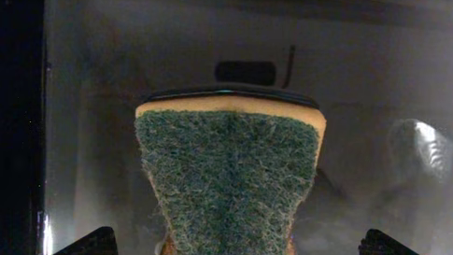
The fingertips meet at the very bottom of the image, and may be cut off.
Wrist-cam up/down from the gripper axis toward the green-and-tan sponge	up
